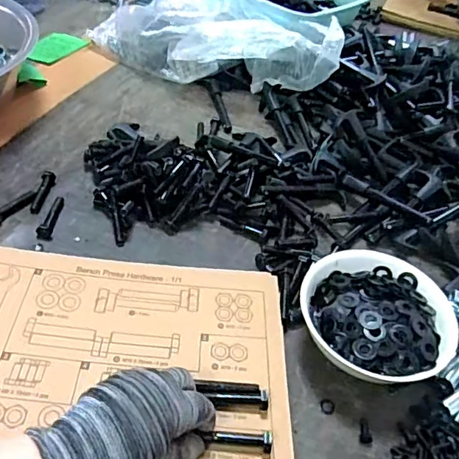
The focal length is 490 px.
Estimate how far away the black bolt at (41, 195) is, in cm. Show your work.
Edges: (51, 171), (35, 214)
Physical size ≈ 5.4 cm
Size in the image = √((51 - 35)² + (214 - 171)²) = 46 px
Distance from the camera = focal length · physical size / size in the image = 490 · 5.4 / 46 = 57.5 cm
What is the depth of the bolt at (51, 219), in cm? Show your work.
Edges: (57, 196), (41, 240)
Physical size ≈ 5.2 cm
Size in the image = √((57 - 41)² + (240 - 196)²) = 47 px
Distance from the camera = focal length · physical size / size in the image = 490 · 5.2 / 47 = 54.2 cm
